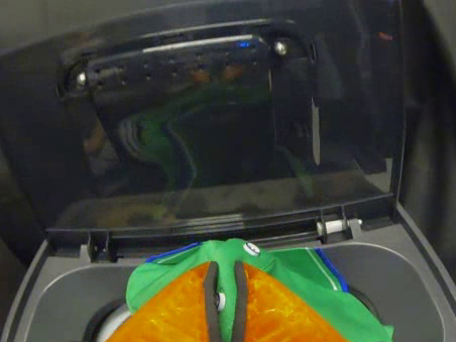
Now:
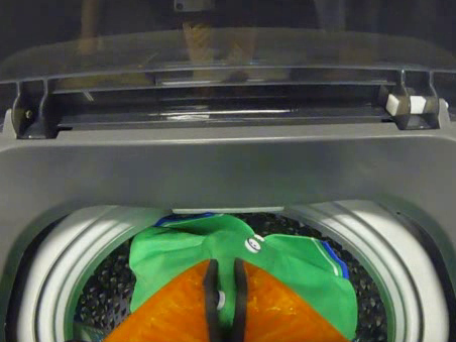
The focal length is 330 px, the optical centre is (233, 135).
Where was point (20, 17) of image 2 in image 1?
[82, 184]
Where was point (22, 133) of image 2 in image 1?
[94, 259]
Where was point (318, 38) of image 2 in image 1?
[264, 188]
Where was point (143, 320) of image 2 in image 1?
on the gripper
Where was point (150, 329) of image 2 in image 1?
on the gripper
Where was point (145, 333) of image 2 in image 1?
on the gripper
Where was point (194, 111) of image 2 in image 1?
[198, 236]
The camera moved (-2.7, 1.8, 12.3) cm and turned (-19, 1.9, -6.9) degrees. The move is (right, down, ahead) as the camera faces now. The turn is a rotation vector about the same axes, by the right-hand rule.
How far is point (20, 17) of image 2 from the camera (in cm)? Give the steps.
Same point in image 1: (82, 184)
Lens distortion: too large to triangulate
Depth: about 14.5 cm
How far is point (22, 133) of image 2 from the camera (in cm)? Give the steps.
Same point in image 1: (94, 259)
Lens distortion: too large to triangulate
Depth: about 17.7 cm
